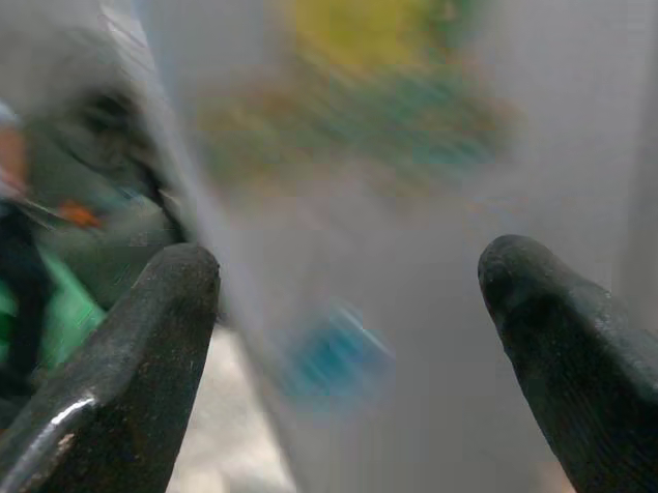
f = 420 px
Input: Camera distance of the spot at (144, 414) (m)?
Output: The depth is 0.064 metres.
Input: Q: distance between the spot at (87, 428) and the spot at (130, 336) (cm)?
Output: I get 1.4 centimetres.
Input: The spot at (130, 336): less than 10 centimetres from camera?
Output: Yes
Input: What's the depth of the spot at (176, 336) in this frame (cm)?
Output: I'd say 7.5 centimetres.
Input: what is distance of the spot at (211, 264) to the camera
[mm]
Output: I'd estimate 97 millimetres.
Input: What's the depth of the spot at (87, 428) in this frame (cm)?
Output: The spot at (87, 428) sits about 5.4 centimetres away.
